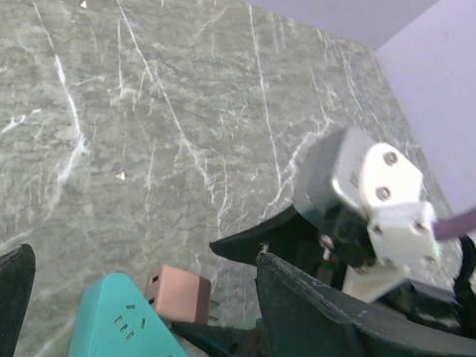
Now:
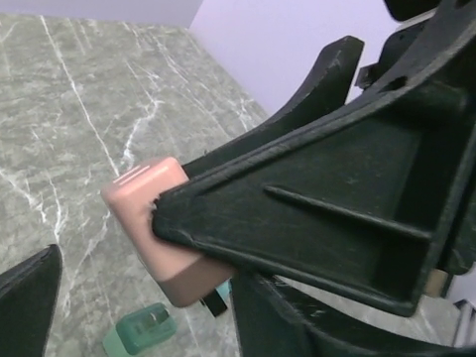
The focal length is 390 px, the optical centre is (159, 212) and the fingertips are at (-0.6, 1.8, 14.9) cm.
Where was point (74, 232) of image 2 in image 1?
[233, 221]
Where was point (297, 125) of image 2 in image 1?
out of view
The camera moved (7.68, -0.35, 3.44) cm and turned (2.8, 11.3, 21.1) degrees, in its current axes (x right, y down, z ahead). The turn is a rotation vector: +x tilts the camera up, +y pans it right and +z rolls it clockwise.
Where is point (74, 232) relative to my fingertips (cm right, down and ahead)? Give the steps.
Match in image 1: (233, 221)
Lens distortion: small
Without the rotation = (233, 221) rotated by (-2.8, -11.3, -21.1) degrees = (159, 226)
Shift in x = 159 − 74 = 85 px
Pixels from centre = 159 − 159 = 0 px
Depth = (focal length × move right − pixels from centre × move ahead) / shift = (390 × 7.68 − 0 × 3.44) / 85 = (2995.2 − 0) / 85 = 2995.2 / 85 = 35.2 cm
Right of the camera = (x − centre x) × depth / focal length = (74 − 159) × 35.2 / 390 = -7.7 cm
Down from the camera = (y − centre y) × depth / focal length = (232 − 212) × 35.2 / 390 = 1.8 cm
Offset = (right, down, depth) − fingertips = (-7.7, 1.8, 35.2) − (-0.6, 1.8, 14.9) = (-7.1, 0.0, 20.3) cm
Between the fingers? no
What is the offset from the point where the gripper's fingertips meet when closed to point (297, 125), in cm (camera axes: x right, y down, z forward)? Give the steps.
Match in image 1: out of view, so can't triangulate
Depth ≈ 16.1 cm
Right of the camera = (x − centre x) × depth / focal length = (297 − 159) × 16.1 / 390 = 5.7 cm
Down from the camera = (y − centre y) × depth / focal length = (125 − 212) × 16.1 / 390 = -3.6 cm
Offset = (right, down, depth) − fingertips = (5.7, -3.6, 16.1) − (-0.6, 1.8, 14.9) = (6.3, -5.4, 1.2) cm
Between the fingers? no
